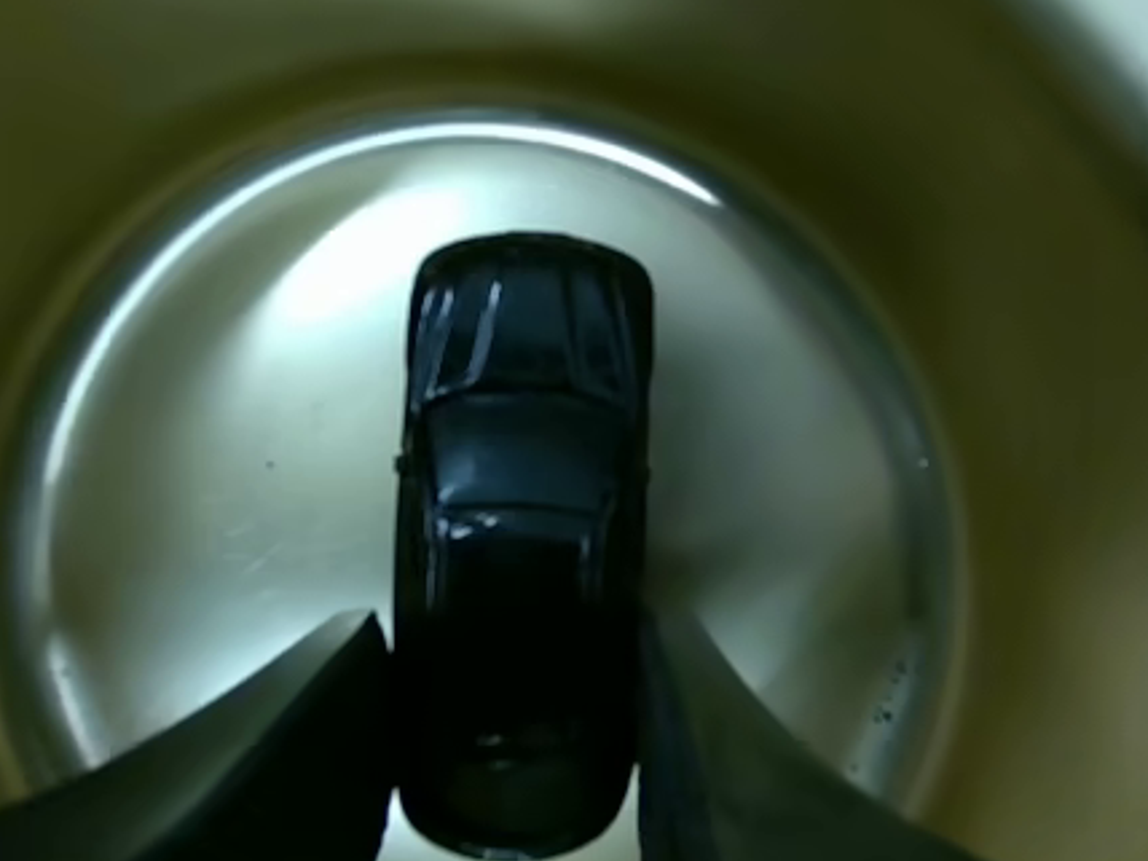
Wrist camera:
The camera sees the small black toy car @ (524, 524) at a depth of 4 in.
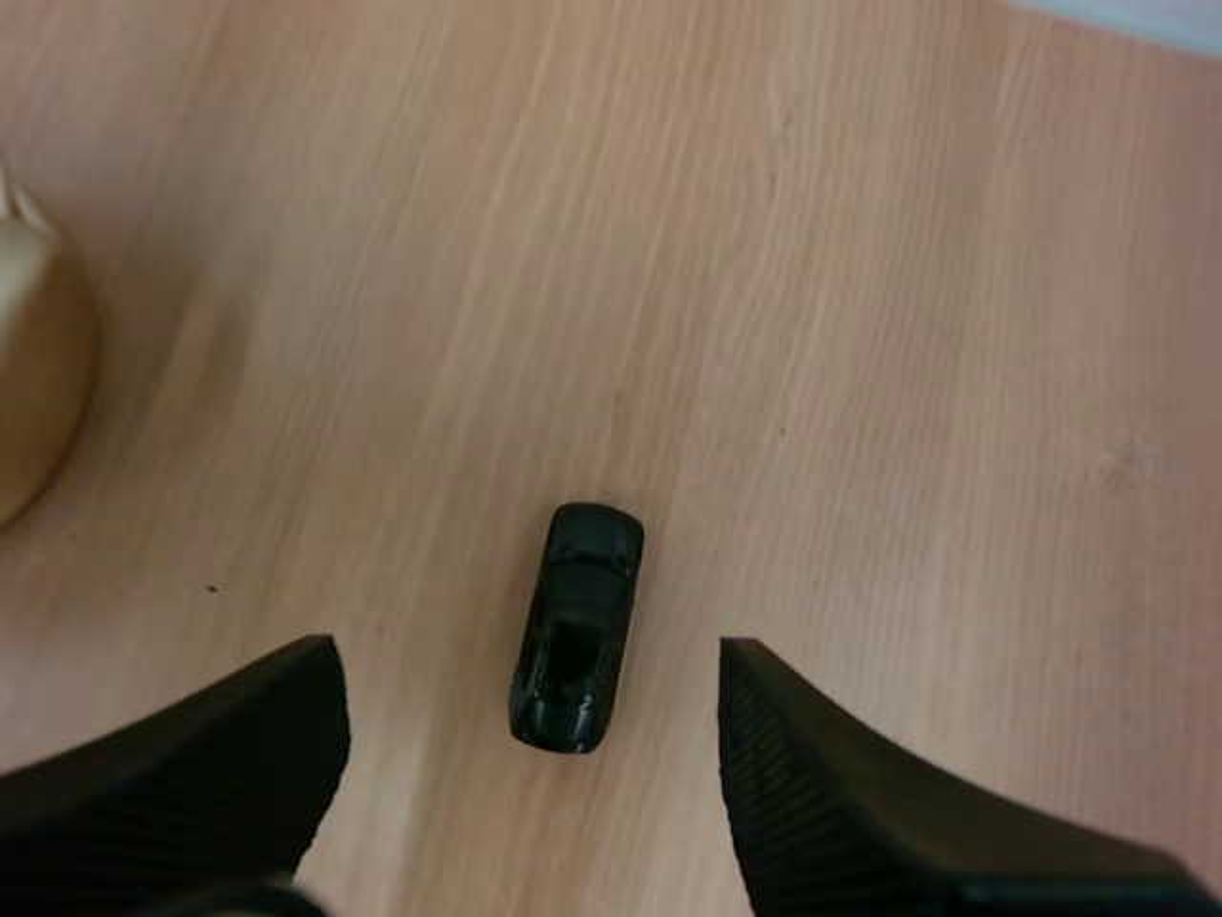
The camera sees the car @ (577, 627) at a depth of 8 in.
